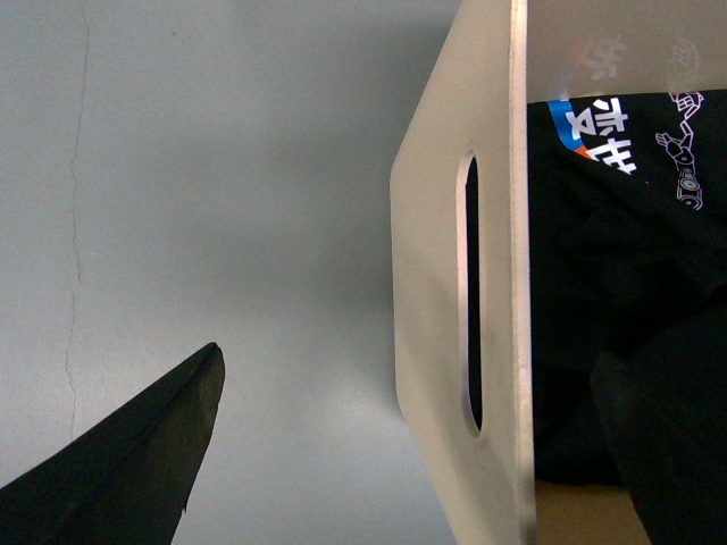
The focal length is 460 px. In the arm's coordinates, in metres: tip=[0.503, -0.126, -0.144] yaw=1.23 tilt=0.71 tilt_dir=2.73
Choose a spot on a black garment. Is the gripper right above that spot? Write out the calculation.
Black garment: pixel (629, 232)
Going straight down, the gripper lands at: (350, 367)
Gap right in the image ≈ 0.164 m
Gap up in the image ≈ 0.084 m
Image right, in the arm's axes = (cos(yaw), sin(yaw)) = (cos(1.23), sin(1.23)) = (0.334, 0.942)
Image up, in the arm's axes = (-sin(yaw), cos(yaw)) = (-0.942, 0.334)
Move = gap right · image right + gap up · image up = 0.164 · (0.334, 0.942) + 0.084 · (-0.942, 0.334) = (-0.024, 0.183) m
Target = tip + move = (0.503, -0.126) + (-0.024, 0.183) = (0.479, 0.057) m
Distance to move = √((-0.024)² + 0.183²) = 0.185 m
Lined up (within 0.02 m)? 0.185 ≥ 0.02, so no
